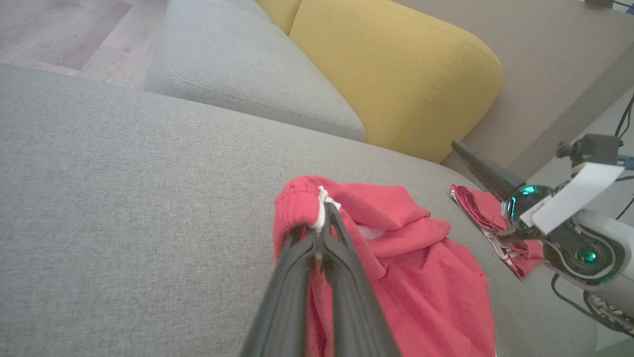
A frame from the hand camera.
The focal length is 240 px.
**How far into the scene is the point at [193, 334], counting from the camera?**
5.6 in.

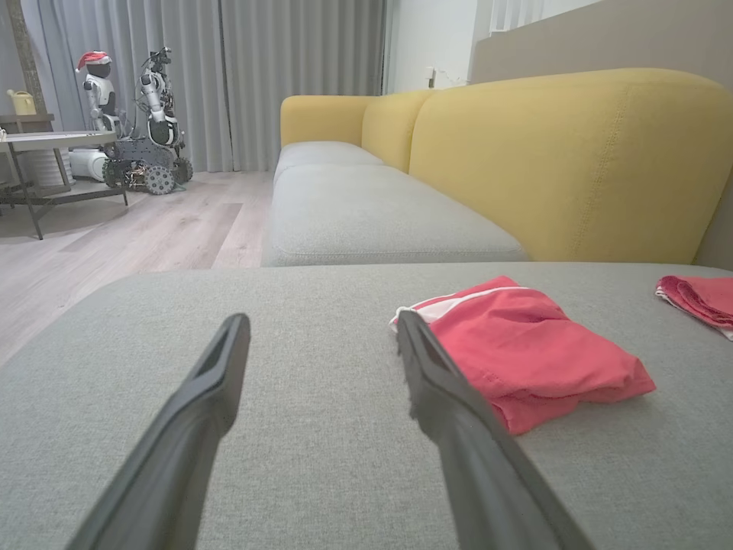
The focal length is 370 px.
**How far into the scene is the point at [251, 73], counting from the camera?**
131.4 in.

